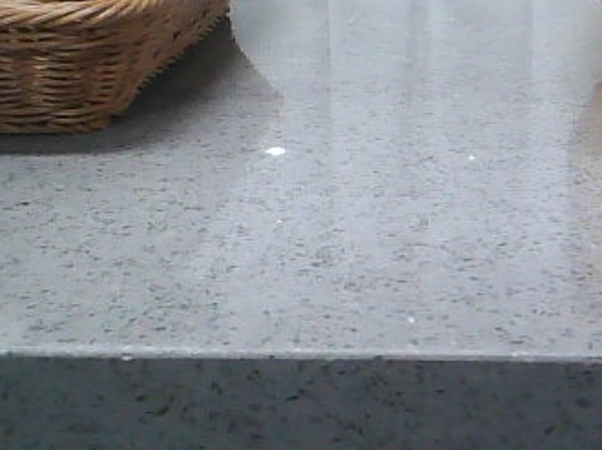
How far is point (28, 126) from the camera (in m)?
0.408
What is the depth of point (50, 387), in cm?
25.6
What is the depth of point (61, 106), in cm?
40.0
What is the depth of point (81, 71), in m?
0.387
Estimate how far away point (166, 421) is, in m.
0.260
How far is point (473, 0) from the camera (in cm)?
84.9
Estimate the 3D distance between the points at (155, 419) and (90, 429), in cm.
2.0
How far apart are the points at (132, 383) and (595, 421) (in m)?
0.132
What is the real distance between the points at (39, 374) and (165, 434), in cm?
3.9
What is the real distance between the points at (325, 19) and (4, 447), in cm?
64.9
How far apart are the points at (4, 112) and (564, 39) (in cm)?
56.1
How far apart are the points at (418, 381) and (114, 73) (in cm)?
22.9
